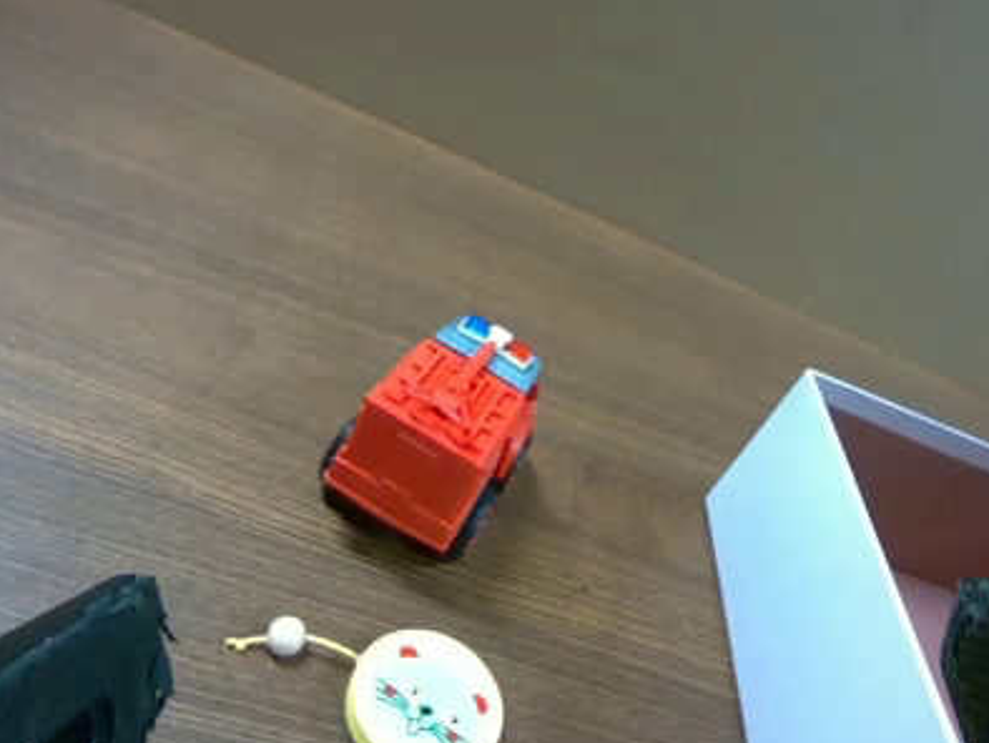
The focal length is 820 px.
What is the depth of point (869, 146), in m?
0.588
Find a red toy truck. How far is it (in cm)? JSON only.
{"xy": [425, 453], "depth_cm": 27.0}
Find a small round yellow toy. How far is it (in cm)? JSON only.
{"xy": [420, 691], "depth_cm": 25.7}
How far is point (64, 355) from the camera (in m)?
0.308
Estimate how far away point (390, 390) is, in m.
0.270
